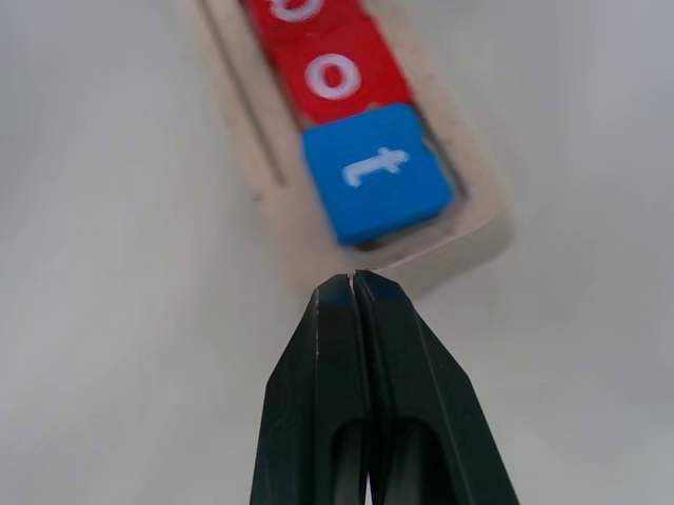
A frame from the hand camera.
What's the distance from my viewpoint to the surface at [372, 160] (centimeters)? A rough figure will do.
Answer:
approximately 11 centimetres
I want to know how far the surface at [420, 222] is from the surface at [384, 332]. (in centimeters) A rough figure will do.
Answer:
approximately 5 centimetres
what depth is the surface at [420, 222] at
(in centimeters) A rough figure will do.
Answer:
approximately 11 centimetres
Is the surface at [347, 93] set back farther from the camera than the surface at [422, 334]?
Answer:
yep
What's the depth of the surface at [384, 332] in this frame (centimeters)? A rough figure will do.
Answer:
approximately 7 centimetres
